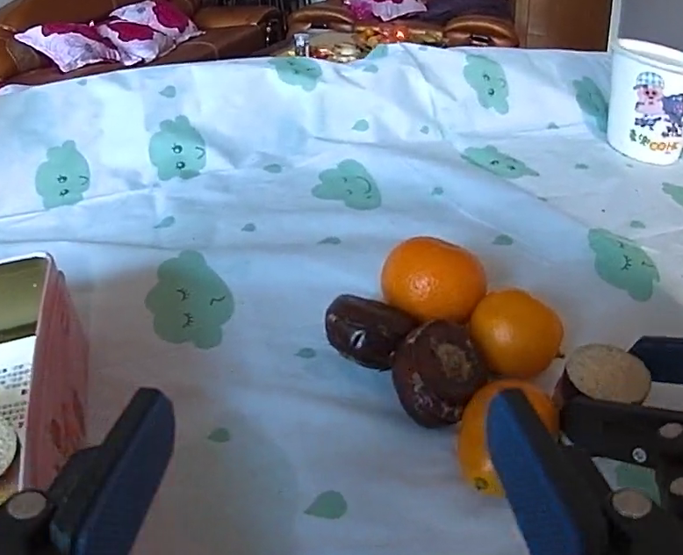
Question: What's the depth to point (644, 24)?
Answer: 313.6 centimeters

Question: How far is point (472, 334) from where the picture was taken?
Answer: 21.3 centimeters

Question: Point (196, 90) is how far from the camera?
Answer: 40.4 centimeters

Question: From the camera, how far is point (449, 496)?
Answer: 17.0 centimeters

Question: Quick one: point (574, 363) nearer the lens than point (656, 231)?
Answer: yes

Question: Along the viewing direction, how far away is point (556, 472)?
Answer: 8.4 centimeters

